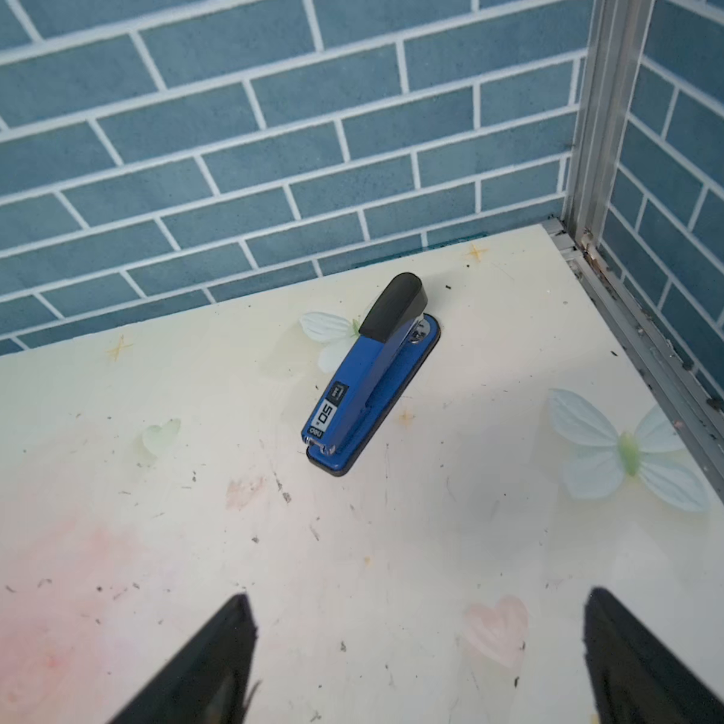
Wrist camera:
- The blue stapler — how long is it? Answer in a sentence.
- That's around 15.7 centimetres.
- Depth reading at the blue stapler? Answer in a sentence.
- It's roughly 31.8 centimetres from the lens.
